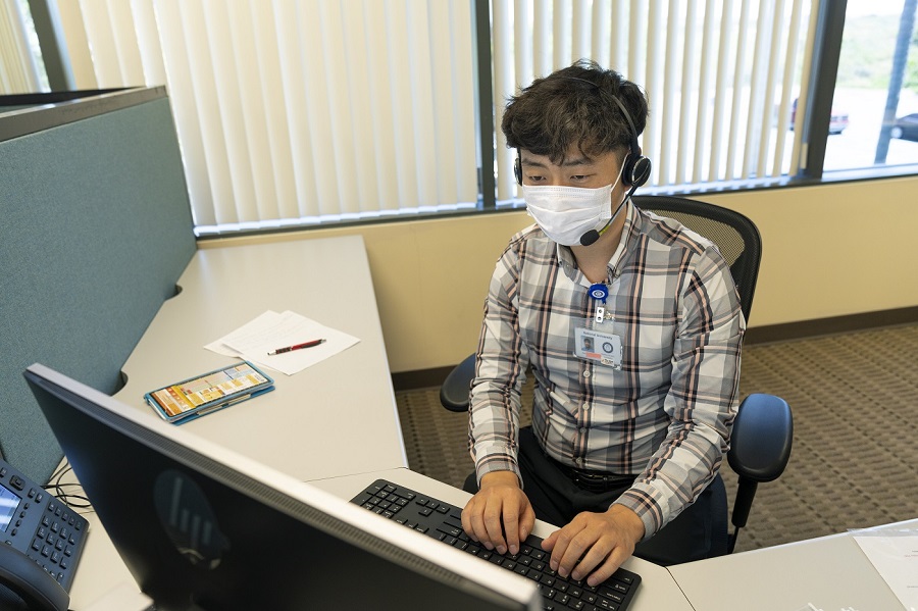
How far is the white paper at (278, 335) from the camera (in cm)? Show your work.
Edges: (205, 348), (359, 339)
True size parallel to the image plane ≈ 37.0 cm
Size in the image = √((359 - 205)² + (348 - 339)²) = 154 px
Focal length ≈ 640 px
Distance = focal length × true size / size in the image = 640 × 37.0 / 154 = 153.8 cm
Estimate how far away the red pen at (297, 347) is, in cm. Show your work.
Edges: (268, 354), (325, 340)
True size parallel to the image plane ≈ 13.8 cm
Size in the image = √((325 - 268)² + (354 - 340)²) = 59 px
Distance = focal length × true size / size in the image = 640 × 13.8 / 59 = 149.7 cm
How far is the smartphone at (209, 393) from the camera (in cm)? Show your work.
Edges: (155, 412), (267, 375)
True size parallel to the image plane ≈ 23.6 cm
Size in the image = √((267 - 155)² + (412 - 375)²) = 118 px
Distance = focal length × true size / size in the image = 640 × 23.6 / 118 = 128.0 cm
